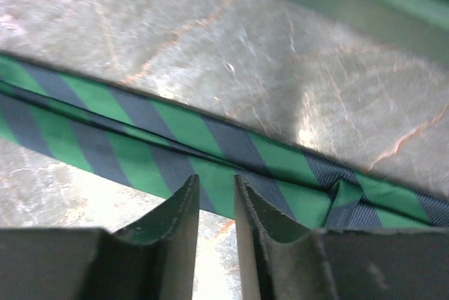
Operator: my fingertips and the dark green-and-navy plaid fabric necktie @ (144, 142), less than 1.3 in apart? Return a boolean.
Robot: false
